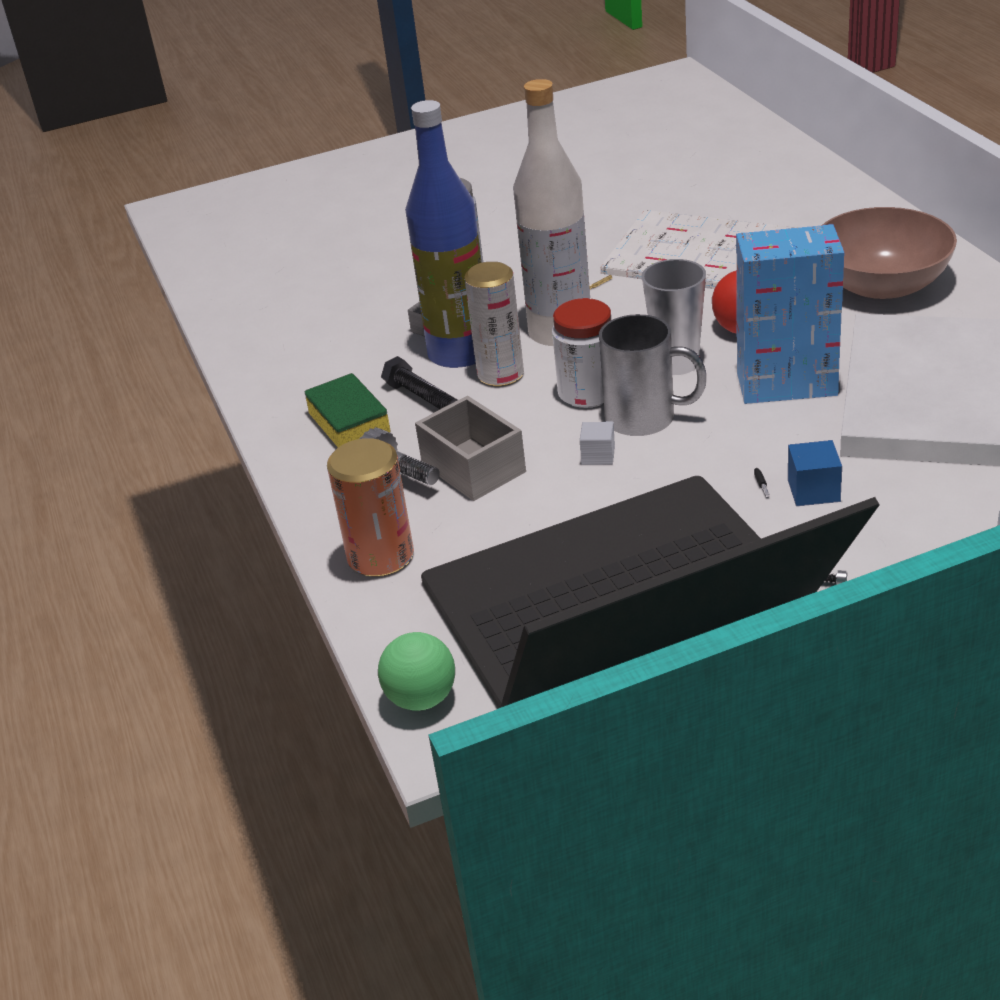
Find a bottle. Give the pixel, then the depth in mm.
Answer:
[548, 218], 1623 mm

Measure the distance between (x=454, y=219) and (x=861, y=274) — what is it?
465 millimetres

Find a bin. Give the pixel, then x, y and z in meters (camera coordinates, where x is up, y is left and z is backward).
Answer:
[471, 436], at (0.068, 0.030, -1.589)

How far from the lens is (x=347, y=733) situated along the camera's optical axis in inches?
87.55

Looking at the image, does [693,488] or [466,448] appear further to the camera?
[466,448]

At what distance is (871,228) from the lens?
1.794 meters

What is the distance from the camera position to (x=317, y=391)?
1642 mm

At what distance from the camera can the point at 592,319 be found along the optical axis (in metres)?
1.562

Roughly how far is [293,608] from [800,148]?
1.086 metres

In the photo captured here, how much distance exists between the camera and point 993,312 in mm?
1686

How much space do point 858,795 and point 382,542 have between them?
525mm

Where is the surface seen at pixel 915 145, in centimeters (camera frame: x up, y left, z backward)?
(44.3, -51.9, -185.8)

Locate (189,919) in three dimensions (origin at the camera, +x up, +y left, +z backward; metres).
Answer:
(-0.560, 0.414, -1.984)

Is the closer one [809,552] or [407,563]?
[809,552]

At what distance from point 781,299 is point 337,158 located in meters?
0.912

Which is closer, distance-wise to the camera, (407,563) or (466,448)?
(407,563)

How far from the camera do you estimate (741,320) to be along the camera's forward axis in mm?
1554

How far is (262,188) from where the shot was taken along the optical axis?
7.025 ft

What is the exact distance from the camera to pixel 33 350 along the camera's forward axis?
3.223 meters
